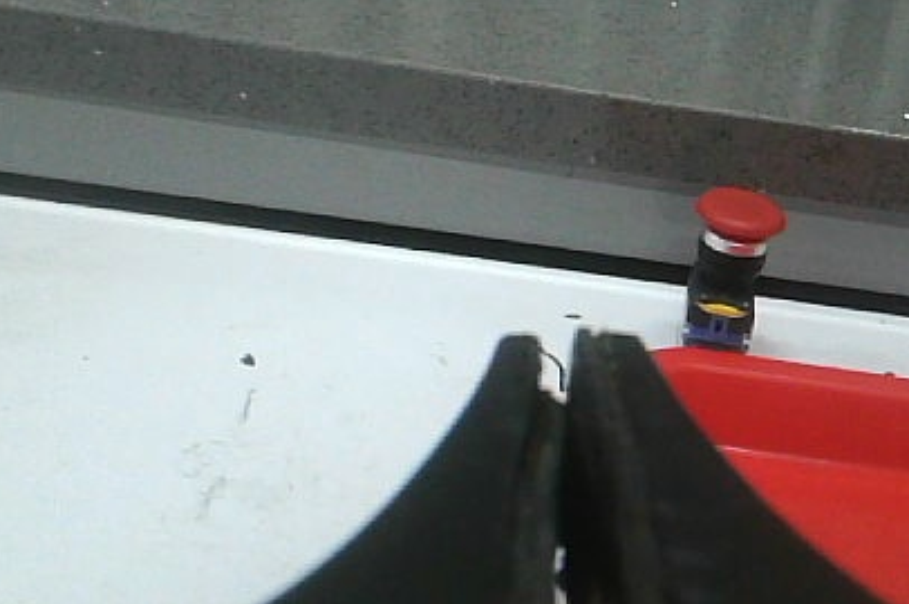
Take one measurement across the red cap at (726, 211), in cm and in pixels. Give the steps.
Real size ≈ 3.7 cm
Opposite edges: (696, 206), (784, 223)
Size in pixels = √((784 − 696)² + (223 − 206)²) = 90 px
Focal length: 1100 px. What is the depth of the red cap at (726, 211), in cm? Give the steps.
Depth = focal length × real size / size in pixels = 1100 × 3.7 / 90 = 45.2 cm
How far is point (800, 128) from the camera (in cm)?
51.7
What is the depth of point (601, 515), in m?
0.090
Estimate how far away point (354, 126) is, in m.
0.523
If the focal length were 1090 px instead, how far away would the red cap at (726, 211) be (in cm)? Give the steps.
Depth = focal length × real size / size in pixels = 1090 × 3.7 / 90 = 44.8 cm
